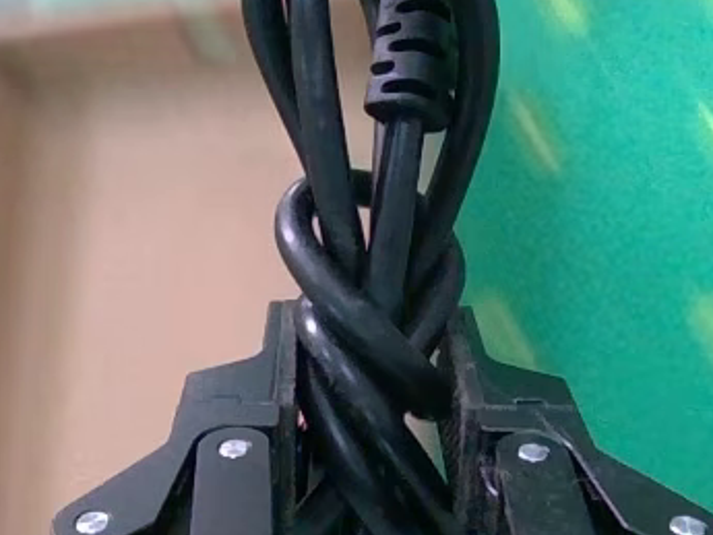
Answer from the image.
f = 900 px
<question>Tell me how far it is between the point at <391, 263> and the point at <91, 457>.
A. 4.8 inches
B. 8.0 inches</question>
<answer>B</answer>
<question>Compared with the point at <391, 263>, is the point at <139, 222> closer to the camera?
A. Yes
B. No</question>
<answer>B</answer>
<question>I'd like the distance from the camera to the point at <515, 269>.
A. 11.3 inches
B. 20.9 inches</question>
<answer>A</answer>
